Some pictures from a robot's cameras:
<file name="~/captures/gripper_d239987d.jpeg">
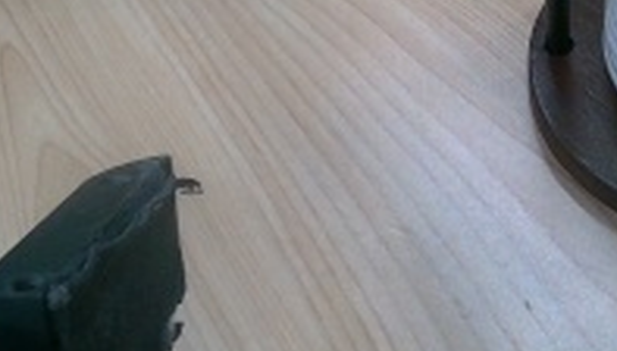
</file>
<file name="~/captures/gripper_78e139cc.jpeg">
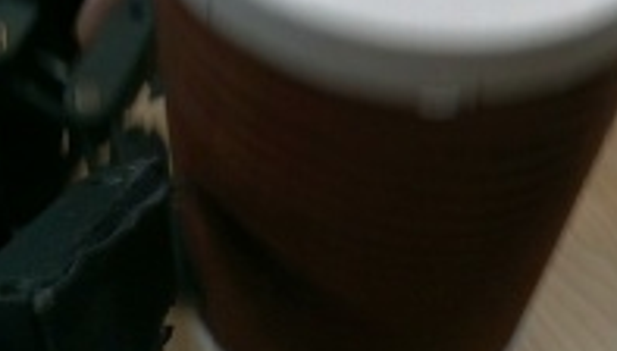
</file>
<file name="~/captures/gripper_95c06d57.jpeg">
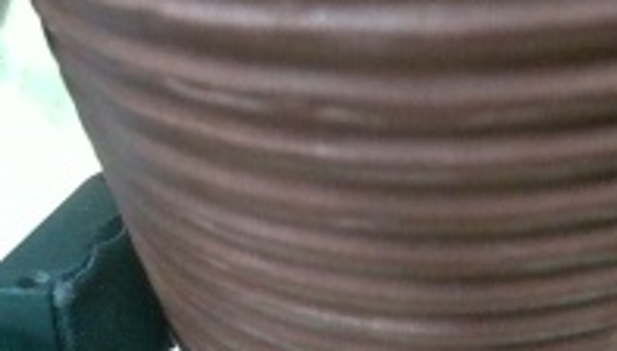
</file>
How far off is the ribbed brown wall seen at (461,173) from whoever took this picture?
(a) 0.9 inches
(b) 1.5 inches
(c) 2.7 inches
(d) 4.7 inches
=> (b)
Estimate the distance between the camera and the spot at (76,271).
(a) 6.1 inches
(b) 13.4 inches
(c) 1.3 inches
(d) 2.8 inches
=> (d)
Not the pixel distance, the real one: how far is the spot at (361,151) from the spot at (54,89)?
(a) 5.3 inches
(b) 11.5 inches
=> (b)
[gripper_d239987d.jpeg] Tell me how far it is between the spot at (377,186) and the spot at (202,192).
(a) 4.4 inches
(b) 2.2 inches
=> (b)
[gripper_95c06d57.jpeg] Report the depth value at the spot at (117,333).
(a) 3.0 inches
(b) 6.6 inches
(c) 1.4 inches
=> (a)
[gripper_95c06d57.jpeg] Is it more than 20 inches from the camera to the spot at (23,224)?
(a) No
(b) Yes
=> (a)
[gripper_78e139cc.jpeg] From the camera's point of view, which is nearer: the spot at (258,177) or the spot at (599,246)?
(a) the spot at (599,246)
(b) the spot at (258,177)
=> (b)
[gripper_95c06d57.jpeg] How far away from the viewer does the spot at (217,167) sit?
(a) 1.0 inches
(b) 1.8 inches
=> (b)
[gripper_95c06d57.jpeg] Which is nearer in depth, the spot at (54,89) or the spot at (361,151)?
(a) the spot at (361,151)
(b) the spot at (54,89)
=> (a)
